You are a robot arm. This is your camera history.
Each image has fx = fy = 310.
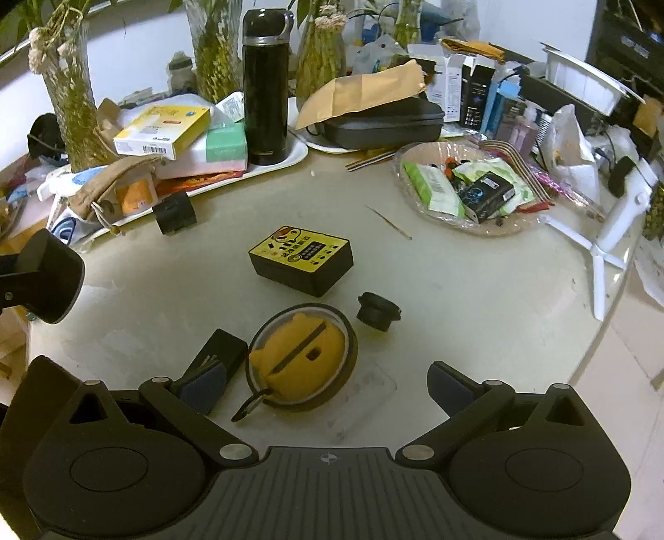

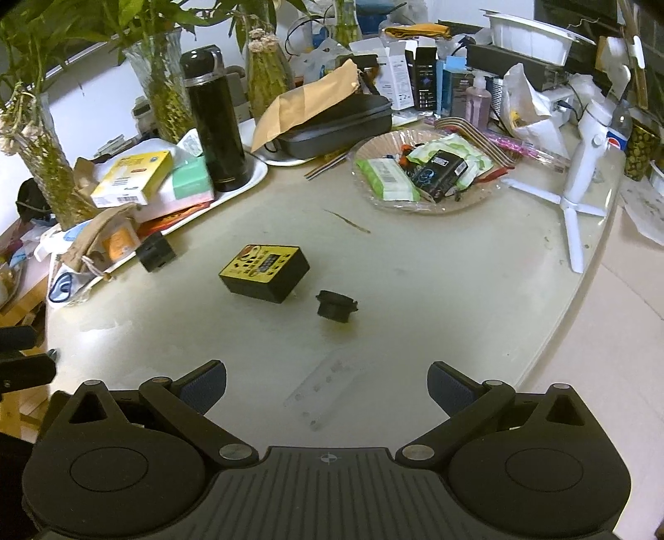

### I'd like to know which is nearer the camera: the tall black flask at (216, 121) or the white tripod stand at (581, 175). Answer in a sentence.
Measured from the camera, the closer of the tall black flask at (216, 121) and the white tripod stand at (581, 175) is the white tripod stand.

